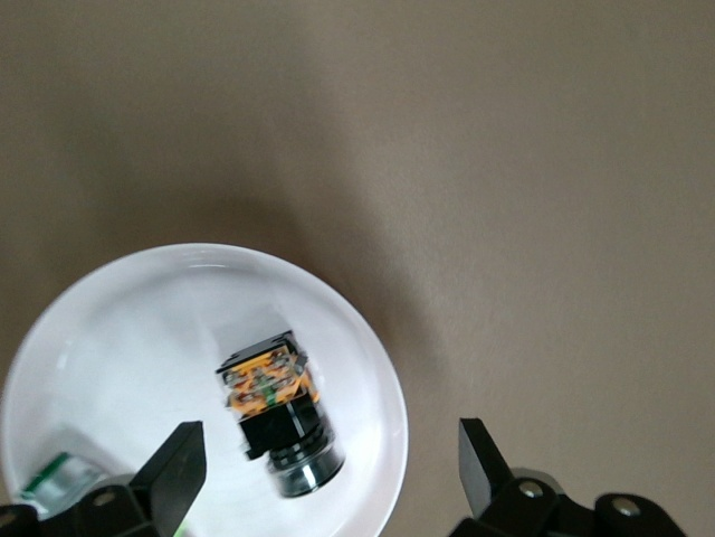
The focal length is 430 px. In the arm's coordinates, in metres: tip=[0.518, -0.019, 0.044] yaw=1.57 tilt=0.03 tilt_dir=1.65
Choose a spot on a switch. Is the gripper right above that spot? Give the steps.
Switch: pixel (278, 411)
Going straight down, the gripper lands at: (333, 380)
Error right in the image ≈ -0.023 m
Error up in the image ≈ -0.003 m
Image right, in the arm's axes = (cos(yaw), sin(yaw)) = (cos(1.57), sin(1.57)) = (0.001, 1.000)
Image up, in the arm's axes = (-sin(yaw), cos(yaw)) = (-1.000, 0.001)
Move = error right * image right + error up * image up = -0.023 * (0.001, 1.000) + (-0.003) * (-1.000, 0.001) = (0.003, -0.023) m
Target = tip + move = (0.518, -0.019) + (0.003, -0.023) = (0.521, -0.042) m
Length of the move = sqrt(0.003^2 + (-0.023)^2) = 0.023 m
Lined up (within 0.02 m)? 0.023 >= 0.02, so no
